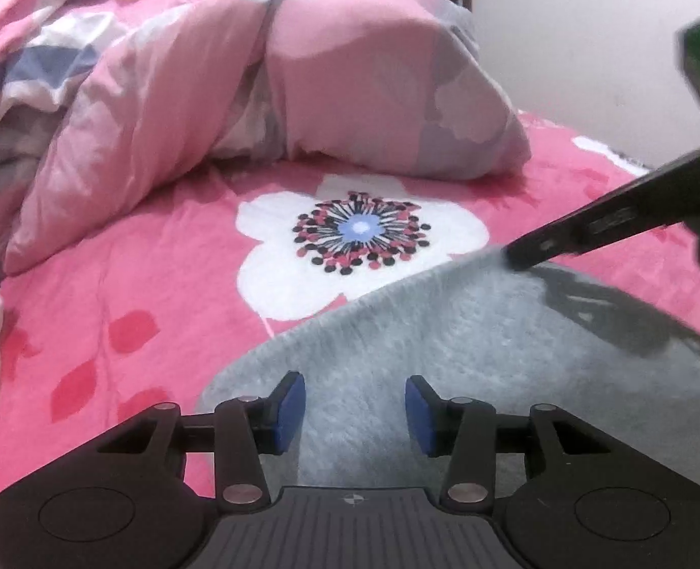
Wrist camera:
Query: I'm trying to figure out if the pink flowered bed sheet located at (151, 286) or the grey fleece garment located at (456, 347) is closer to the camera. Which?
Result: the grey fleece garment
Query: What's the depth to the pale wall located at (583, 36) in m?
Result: 1.099 m
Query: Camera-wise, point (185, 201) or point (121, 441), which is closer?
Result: point (121, 441)
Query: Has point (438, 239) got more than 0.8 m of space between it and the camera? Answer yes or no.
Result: no
